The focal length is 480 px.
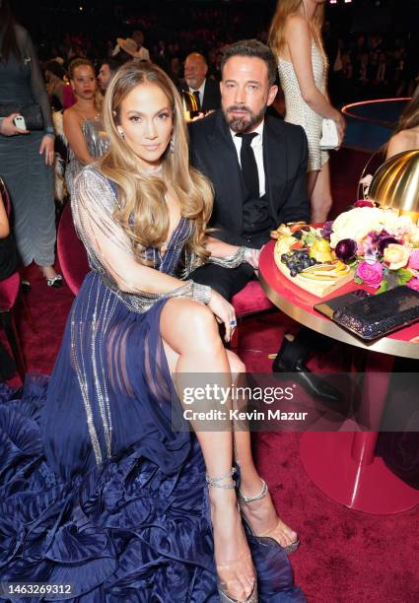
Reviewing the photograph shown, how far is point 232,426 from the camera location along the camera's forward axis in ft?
5.21

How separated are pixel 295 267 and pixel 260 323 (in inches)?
60.4

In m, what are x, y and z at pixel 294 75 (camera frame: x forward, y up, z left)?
(2.82, 1.34, -0.50)

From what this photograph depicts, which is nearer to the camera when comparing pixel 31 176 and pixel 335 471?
pixel 335 471

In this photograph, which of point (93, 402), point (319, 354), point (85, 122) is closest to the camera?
point (93, 402)

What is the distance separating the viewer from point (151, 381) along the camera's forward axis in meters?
1.66

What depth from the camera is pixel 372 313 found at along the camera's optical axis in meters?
1.40

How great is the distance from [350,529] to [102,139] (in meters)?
2.83

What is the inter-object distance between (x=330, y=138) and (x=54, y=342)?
2192 millimetres

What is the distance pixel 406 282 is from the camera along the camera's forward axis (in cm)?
159

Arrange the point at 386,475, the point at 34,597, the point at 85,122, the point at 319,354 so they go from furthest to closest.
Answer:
the point at 85,122 → the point at 319,354 → the point at 386,475 → the point at 34,597

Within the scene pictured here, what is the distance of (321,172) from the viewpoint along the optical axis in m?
3.29

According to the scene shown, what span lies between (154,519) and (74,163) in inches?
113

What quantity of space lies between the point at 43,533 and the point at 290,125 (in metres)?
2.15

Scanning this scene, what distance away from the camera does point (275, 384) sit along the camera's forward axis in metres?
2.68

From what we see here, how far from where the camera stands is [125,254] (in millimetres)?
1742

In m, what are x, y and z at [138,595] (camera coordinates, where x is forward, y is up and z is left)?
(1.51, -0.93, 0.23)

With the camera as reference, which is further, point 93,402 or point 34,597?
point 93,402

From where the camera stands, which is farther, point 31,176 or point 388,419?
point 31,176

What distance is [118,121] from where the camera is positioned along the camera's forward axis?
175cm

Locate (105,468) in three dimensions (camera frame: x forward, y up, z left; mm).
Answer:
(1795, -631, 391)

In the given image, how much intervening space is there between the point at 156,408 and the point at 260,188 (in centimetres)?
129

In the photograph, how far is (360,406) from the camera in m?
2.06
